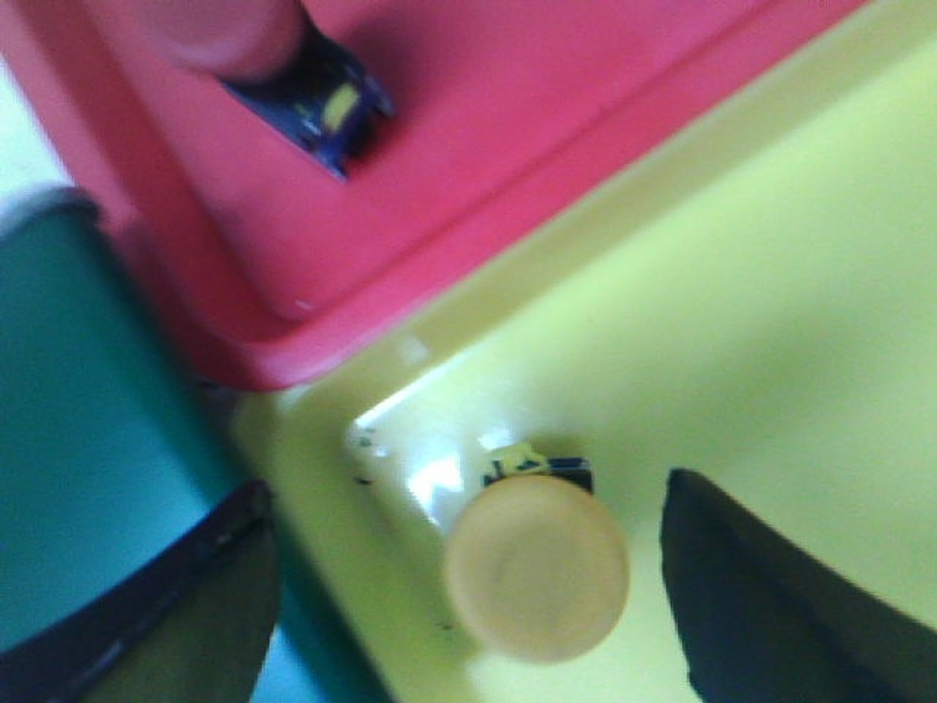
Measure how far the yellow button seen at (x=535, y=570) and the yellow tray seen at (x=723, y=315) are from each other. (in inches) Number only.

4.3

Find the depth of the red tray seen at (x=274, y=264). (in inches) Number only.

9.5

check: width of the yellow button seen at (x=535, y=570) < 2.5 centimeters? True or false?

False.

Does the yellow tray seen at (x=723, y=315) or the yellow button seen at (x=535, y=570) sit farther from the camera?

yellow tray

